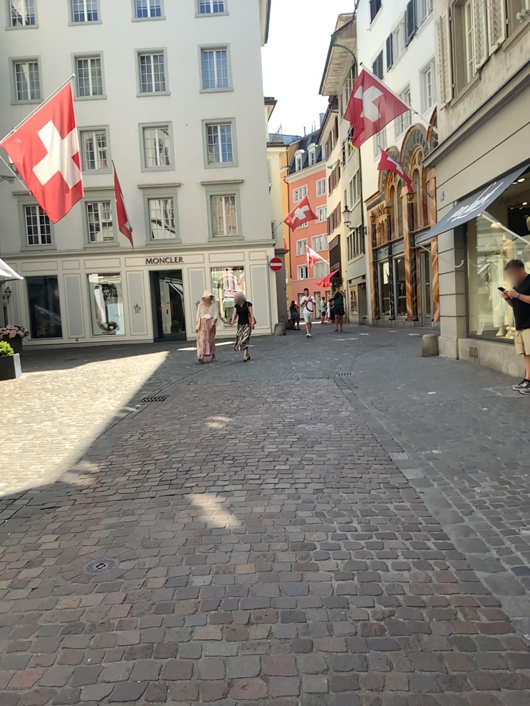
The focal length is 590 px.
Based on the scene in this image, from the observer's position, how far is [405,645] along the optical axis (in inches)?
87.2

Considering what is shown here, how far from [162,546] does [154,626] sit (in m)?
0.80

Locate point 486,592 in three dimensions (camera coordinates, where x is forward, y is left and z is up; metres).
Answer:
(2.59, -0.97, -1.07)

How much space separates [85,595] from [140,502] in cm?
124

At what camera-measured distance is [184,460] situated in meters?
4.86

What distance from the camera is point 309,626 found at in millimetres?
2342

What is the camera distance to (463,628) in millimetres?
2320

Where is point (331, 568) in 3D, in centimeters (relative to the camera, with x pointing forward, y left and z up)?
(283, -31, -105)

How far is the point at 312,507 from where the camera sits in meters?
3.68

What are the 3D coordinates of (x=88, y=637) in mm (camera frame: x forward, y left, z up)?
(2352, 709, -1143)

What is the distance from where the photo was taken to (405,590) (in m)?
2.62

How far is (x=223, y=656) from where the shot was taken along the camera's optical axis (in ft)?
7.09

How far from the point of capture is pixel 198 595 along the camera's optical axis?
2.61 m

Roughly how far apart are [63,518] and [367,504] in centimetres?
192

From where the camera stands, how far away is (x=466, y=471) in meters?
4.28
